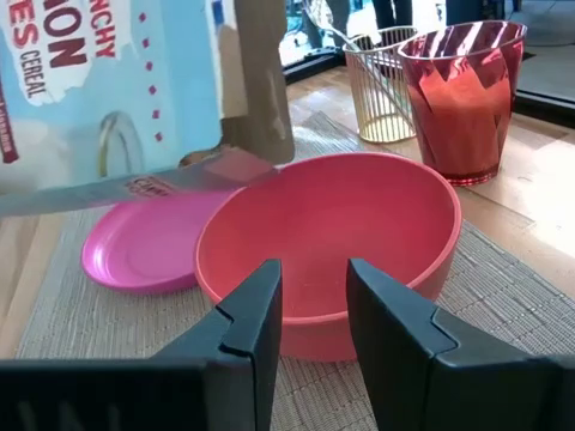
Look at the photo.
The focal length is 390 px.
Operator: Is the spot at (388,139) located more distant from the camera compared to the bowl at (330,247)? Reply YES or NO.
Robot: YES
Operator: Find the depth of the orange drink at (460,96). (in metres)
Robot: 0.286 metres
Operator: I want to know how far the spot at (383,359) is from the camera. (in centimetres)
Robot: 7.8 centimetres
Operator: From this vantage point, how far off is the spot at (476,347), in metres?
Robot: 0.060 metres
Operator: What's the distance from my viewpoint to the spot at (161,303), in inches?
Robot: 12.4 inches
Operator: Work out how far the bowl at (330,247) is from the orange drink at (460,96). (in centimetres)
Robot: 14.8 centimetres
